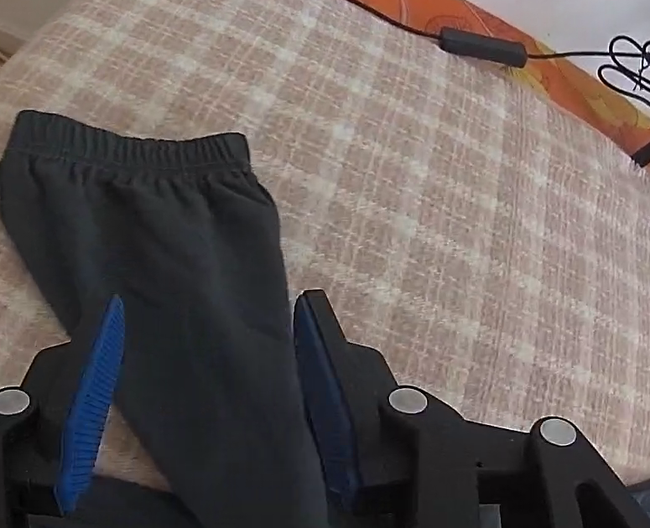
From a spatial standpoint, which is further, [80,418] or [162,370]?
[162,370]

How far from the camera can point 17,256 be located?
0.194 m

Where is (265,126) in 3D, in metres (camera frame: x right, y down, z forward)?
(-0.031, -0.072, 0.264)

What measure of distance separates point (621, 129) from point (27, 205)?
0.459m

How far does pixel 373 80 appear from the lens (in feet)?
0.996

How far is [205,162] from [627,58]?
1.094 ft

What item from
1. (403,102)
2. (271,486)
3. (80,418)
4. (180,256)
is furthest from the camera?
(403,102)

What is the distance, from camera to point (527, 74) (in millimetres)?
375

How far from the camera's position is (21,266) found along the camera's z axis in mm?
193

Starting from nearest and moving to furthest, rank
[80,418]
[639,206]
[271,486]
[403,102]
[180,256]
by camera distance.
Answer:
[80,418] → [271,486] → [180,256] → [403,102] → [639,206]

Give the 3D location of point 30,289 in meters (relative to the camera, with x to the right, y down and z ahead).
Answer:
(-0.121, 0.014, 0.191)

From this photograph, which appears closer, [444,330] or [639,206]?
[444,330]

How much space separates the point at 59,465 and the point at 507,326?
0.785 ft

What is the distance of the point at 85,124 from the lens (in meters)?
0.219

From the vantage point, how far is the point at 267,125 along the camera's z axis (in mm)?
264

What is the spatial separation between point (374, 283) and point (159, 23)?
0.194 meters

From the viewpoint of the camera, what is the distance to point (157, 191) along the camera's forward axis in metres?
0.216

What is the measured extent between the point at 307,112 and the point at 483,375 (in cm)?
16.8

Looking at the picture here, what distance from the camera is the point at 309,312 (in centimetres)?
10.8

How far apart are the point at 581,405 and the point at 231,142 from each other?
0.784ft

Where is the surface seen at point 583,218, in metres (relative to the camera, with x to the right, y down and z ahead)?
(0.177, -0.023, 0.320)

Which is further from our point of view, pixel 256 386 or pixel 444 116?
pixel 444 116

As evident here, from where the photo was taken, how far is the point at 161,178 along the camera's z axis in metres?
0.220
